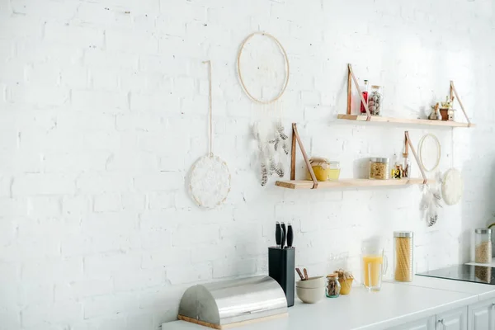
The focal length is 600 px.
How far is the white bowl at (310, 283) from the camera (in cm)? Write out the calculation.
Edges: (295, 284), (325, 281)
Physical span ≈ 12.9 cm
Apparent span = √((325 - 295)² + (284 - 281)²) = 30 px
Distance from the camera = focal length × physical span / apparent span = 600 × 12.9 / 30 = 258.0 cm
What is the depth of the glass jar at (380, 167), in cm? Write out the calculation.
Edges: (379, 157), (379, 179)
Physical span ≈ 11.7 cm
Apparent span = 179 - 157 = 22 px
Distance from the camera = focal length × physical span / apparent span = 600 × 11.7 / 22 = 319.1 cm
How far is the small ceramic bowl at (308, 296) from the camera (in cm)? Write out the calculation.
Edges: (296, 293), (324, 294)
Physical span ≈ 12.3 cm
Apparent span = √((324 - 296)² + (294 - 293)²) = 28 px
Distance from the camera = focal length × physical span / apparent span = 600 × 12.3 / 28 = 263.6 cm
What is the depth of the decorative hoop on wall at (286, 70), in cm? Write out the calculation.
Edges: (262, 31), (262, 104)
Physical span ≈ 32.6 cm
Apparent span = 104 - 31 = 73 px
Distance from the camera = focal length × physical span / apparent span = 600 × 32.6 / 73 = 267.9 cm
